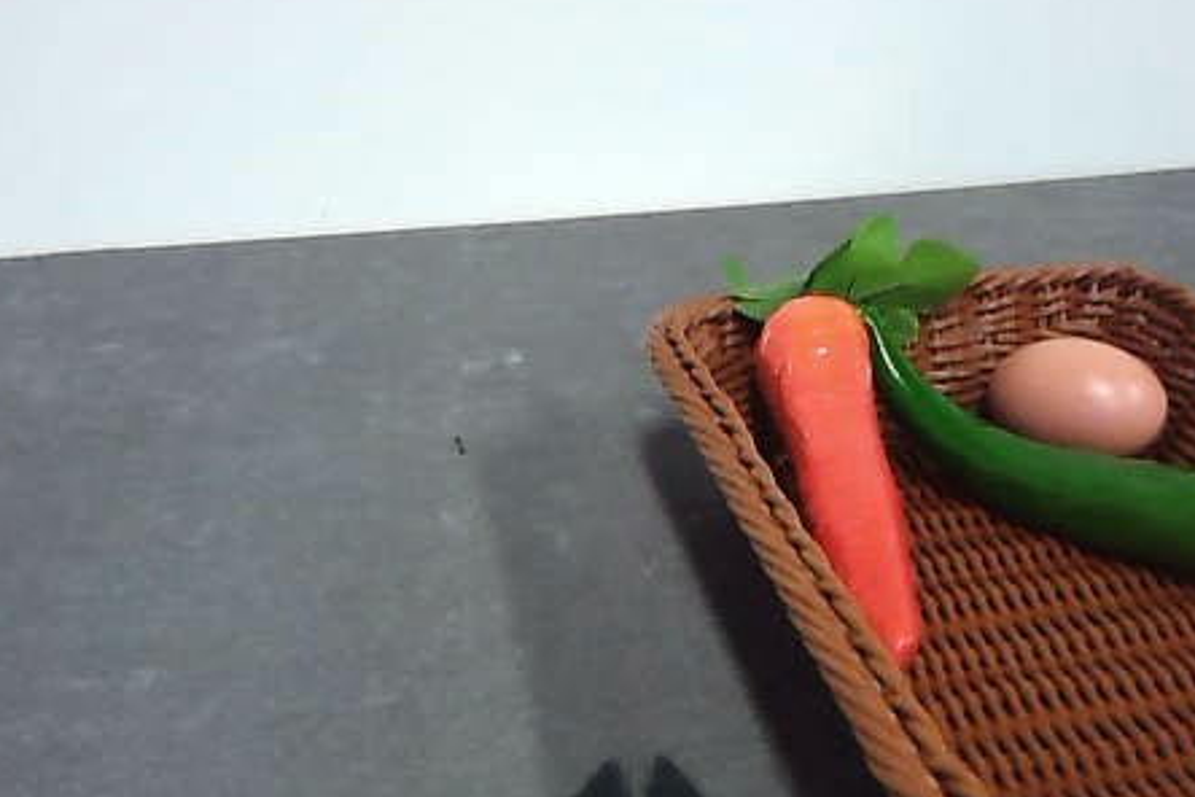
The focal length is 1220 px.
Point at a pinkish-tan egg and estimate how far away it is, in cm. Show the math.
Pixel: (1077, 391)
Endpoints: (995, 372), (1167, 415)
Span in the image = sqrt((1167 - 995)^2 + (415 - 372)^2) = 177 px
Actual span ≈ 5.8 cm
Distance = focal length * actual span / span in the image = 1220 * 5.8 / 177 = 40.0 cm
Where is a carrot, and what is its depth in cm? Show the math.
Pixel: (849, 459)
Endpoints: (801, 492), (893, 473)
Span in the image = sqrt((893 - 801)^2 + (492 - 473)^2) = 94 px
Actual span ≈ 2.9 cm
Distance = focal length * actual span / span in the image = 1220 * 2.9 / 94 = 37.6 cm
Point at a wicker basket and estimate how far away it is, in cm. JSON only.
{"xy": [1161, 768], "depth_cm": 30.0}
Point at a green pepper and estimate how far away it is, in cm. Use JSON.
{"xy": [1104, 496], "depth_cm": 36.7}
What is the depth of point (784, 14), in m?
0.711
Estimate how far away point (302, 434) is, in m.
0.492
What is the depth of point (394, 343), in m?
0.574
